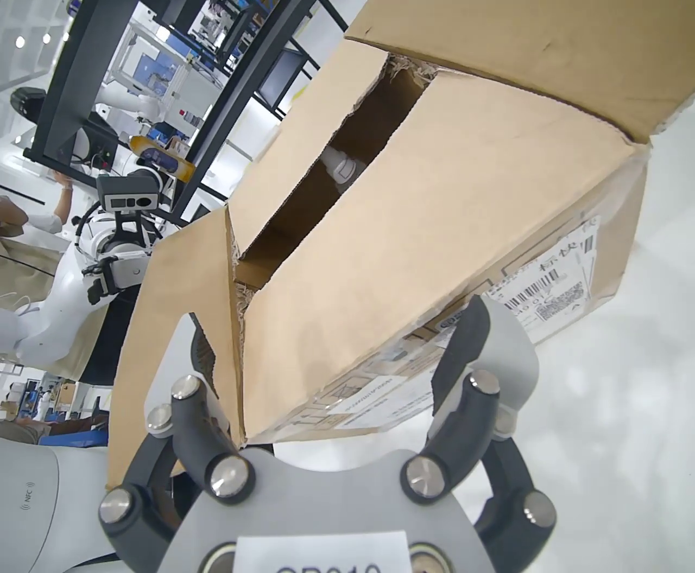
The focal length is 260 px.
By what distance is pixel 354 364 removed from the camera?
5.12 inches

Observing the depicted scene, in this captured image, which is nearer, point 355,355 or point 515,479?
point 515,479

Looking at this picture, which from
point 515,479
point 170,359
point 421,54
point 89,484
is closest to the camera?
point 515,479

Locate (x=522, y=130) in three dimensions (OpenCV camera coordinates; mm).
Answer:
(75, -65, 99)

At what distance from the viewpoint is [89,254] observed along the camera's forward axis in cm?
36.8

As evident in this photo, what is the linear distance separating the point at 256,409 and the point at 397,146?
0.597 ft

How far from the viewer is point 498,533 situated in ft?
0.189

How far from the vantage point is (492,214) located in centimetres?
10.0

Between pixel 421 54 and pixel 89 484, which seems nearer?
pixel 421 54

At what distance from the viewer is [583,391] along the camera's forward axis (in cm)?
17.4

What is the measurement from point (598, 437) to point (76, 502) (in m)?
0.625

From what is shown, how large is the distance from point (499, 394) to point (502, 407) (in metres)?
0.010

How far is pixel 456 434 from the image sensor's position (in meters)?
0.062

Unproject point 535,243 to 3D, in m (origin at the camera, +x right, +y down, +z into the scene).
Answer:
(0.074, -0.018, 0.095)

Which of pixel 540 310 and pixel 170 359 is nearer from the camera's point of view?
pixel 170 359

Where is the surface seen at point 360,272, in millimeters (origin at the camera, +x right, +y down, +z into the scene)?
(11, -9, 141)

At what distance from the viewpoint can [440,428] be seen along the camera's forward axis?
66 mm

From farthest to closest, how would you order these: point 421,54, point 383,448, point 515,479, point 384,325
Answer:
point 383,448 → point 421,54 → point 384,325 → point 515,479

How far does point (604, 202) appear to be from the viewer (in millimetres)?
87

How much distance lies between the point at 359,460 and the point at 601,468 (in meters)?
0.207

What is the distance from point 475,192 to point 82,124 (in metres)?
1.139

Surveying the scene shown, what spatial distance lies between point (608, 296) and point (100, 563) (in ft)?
2.148

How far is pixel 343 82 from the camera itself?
0.208 metres
